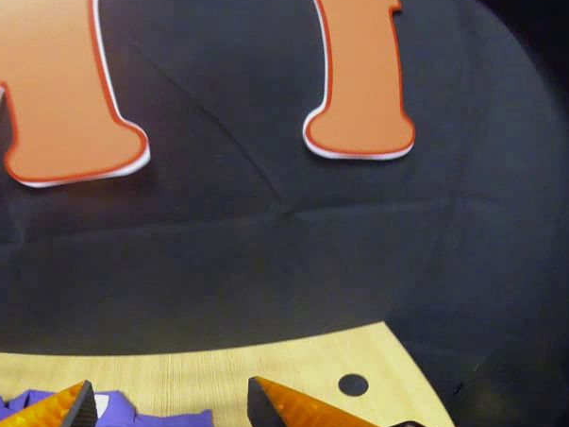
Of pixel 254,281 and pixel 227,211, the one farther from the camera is pixel 254,281.
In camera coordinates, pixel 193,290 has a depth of 38.4 cm.
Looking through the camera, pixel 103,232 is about 29.2 cm away.
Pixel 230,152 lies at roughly 30.0 cm from the camera.
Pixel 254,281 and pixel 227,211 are 13.5 cm apart.
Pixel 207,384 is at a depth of 40.1 cm.
